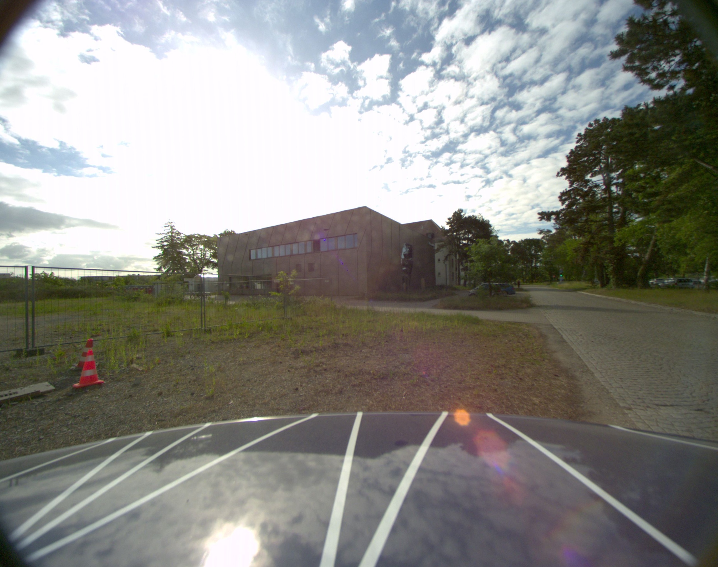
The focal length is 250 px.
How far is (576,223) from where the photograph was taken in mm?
30072

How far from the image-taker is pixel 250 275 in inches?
1533

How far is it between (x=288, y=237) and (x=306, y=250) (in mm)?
3712

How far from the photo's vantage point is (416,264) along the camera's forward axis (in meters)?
41.5

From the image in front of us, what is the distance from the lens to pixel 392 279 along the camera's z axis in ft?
109

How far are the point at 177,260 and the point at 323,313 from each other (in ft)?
265

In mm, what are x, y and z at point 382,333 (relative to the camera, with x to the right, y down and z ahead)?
(702, 1484, 7986)

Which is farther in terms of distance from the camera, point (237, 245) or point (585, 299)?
point (237, 245)

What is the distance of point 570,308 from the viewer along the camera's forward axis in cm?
1442

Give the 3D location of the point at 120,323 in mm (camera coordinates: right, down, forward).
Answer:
(-11081, 1715, 11630)

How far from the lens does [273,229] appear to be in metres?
35.9

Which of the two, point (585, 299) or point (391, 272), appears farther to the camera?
point (391, 272)

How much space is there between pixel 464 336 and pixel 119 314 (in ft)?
61.3

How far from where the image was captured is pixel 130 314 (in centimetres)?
1443

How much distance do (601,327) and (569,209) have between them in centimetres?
2539

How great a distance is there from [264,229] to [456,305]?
31.3 meters

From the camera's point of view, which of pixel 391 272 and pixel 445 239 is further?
pixel 445 239

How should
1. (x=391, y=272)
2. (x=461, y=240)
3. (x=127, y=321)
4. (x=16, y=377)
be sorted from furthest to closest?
(x=461, y=240), (x=391, y=272), (x=127, y=321), (x=16, y=377)

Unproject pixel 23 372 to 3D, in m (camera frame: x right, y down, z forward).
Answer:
(-6.43, 1.64, 4.81)

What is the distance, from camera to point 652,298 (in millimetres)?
16619

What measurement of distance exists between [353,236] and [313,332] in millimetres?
21291

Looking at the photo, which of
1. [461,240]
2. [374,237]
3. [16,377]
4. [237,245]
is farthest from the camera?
[461,240]

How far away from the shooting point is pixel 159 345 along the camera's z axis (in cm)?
688
